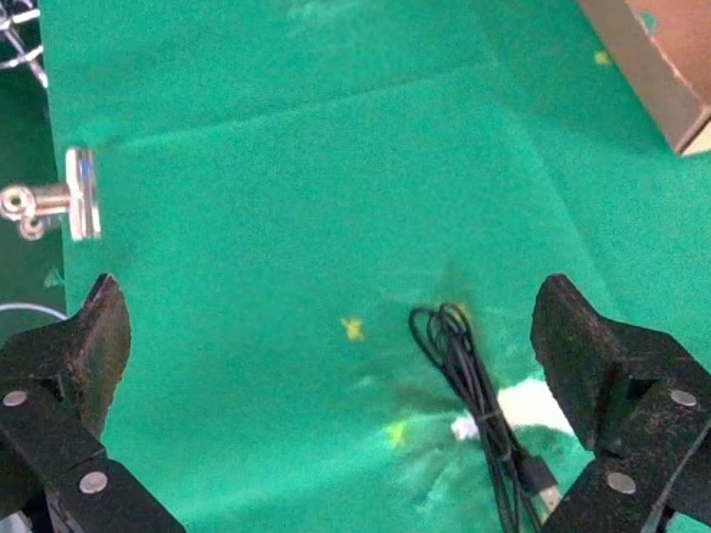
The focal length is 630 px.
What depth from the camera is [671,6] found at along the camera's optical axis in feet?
1.720

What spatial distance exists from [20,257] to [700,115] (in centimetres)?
127.8

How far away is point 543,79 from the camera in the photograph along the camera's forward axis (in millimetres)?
483

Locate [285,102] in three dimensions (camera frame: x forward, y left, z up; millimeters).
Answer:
(458, 53, 121)

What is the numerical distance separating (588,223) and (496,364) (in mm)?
121

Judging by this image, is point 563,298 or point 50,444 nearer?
point 50,444

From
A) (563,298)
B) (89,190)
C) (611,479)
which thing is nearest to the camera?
(611,479)

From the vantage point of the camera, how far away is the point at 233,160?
43.5 cm

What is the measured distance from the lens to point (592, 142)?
46.2 cm

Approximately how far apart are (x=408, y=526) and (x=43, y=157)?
4.369 feet

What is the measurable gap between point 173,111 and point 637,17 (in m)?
0.336

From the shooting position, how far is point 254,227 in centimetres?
41.6

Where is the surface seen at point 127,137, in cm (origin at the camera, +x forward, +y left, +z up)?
(43.7, 16.6, 9.4)

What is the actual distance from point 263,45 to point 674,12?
32.9cm

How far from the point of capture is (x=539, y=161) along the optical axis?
0.453m

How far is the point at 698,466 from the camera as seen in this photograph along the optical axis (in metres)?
0.104

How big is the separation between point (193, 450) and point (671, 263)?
12.72 inches

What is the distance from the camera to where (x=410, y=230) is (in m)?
0.423

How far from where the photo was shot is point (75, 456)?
0.083 m

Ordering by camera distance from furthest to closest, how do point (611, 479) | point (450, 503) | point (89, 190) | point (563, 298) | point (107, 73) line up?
1. point (107, 73)
2. point (89, 190)
3. point (450, 503)
4. point (563, 298)
5. point (611, 479)

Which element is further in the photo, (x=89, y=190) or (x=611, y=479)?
(x=89, y=190)

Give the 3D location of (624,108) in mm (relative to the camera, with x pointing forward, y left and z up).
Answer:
(477, -194, 116)
